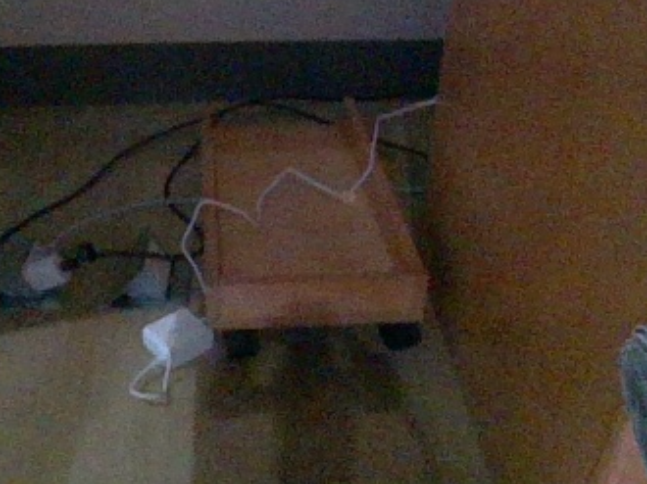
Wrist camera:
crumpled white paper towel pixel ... crumpled white paper towel not found
nearest pick (the point at (179, 392), the small wooden cart at pixel (310, 220)) ... the point at (179, 392)
white charger pixel ... (177, 338)
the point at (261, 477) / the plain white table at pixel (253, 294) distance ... not visible
